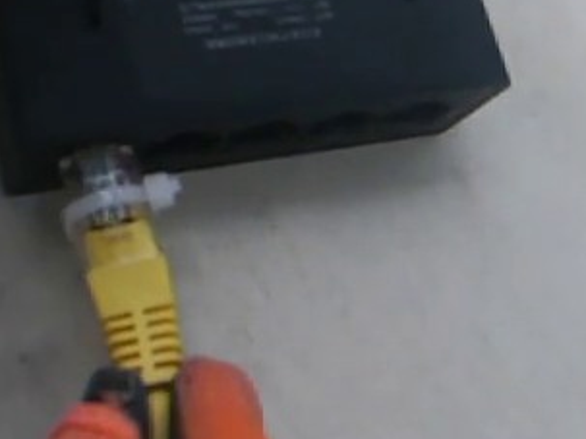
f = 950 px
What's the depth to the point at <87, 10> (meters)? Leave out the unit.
0.140
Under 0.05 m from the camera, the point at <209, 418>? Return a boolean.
false
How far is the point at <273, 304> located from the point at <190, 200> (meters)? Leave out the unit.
0.022
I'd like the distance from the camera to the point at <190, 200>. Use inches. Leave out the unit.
6.3
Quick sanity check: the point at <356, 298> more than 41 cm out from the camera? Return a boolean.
false
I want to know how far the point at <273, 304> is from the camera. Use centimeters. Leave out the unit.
16.1
